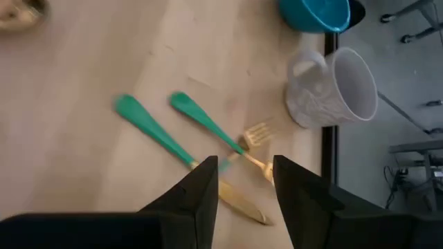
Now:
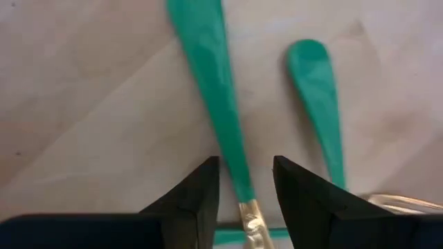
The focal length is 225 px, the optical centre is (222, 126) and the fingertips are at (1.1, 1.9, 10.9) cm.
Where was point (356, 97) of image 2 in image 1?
[207, 103]
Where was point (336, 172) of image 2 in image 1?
[222, 135]
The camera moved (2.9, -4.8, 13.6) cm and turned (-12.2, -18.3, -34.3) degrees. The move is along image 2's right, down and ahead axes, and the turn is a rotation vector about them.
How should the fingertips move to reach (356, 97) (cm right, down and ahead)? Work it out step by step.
Same point in image 1: (207, 103)
Lens distortion: small
Corrected for the turn = (207, 103) rotated by (12.2, 18.3, 34.3) degrees = (309, 71)
Parallax in x = 309 - 356 = -47 px
Pixels from centre = 309 - 222 = 87 px
Depth = (focal length · move right - pixels from centre · move ahead) / parallax = (225 · 2.9 - 87 · 13.6) / (-47) = (652.5 - 1183.2) / (-47) = -530.7 / (-47) = 11.3 cm
Right of the camera = (x - centre x) · depth / focal length = (356 - 222) · 11.3 / 225 = 6.7 cm
Down from the camera = (y - centre y) · depth / focal length = (97 - 126) · 11.3 / 225 = -1.5 cm
Offset = (right, down, depth) - fingertips = (6.7, -1.5, 11.3) - (1.1, 1.9, 10.9) = (5.6, -3.4, 0.4) cm
Between the fingers? no
